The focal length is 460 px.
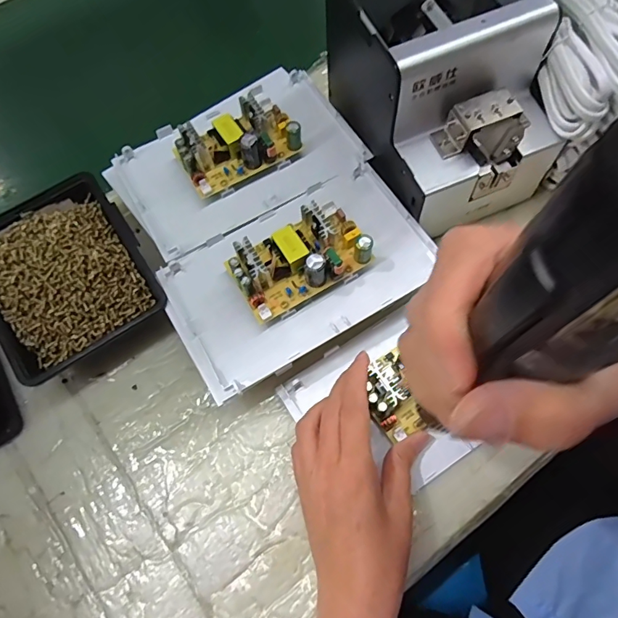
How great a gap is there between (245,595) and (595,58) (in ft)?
1.433

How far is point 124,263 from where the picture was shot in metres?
0.361

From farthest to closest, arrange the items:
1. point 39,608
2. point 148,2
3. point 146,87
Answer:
point 146,87 → point 148,2 → point 39,608

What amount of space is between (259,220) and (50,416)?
229mm

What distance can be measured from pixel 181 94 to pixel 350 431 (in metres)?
1.238

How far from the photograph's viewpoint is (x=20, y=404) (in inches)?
14.51

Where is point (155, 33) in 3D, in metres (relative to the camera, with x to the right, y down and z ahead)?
(-0.388, -0.695, 1.150)

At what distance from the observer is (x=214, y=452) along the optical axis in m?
0.345

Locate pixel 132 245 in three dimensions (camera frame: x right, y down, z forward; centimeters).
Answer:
(-14.1, -5.1, 36.4)

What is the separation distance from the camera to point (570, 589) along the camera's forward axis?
41.7cm

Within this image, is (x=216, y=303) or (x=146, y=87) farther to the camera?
(x=146, y=87)

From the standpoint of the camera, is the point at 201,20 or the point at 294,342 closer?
the point at 294,342

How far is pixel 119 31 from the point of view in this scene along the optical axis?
1134mm

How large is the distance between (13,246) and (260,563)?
29.9 cm

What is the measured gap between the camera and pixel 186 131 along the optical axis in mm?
372

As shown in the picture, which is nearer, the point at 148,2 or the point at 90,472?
the point at 90,472

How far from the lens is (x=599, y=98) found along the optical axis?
0.315 metres

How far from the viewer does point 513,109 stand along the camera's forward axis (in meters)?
0.335

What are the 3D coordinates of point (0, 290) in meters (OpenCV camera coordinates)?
(-0.235, -0.014, 0.347)

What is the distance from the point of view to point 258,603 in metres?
0.306

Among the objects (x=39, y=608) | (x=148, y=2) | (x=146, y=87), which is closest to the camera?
(x=39, y=608)

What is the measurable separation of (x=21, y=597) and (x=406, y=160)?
42.0cm

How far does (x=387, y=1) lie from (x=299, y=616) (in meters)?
0.450
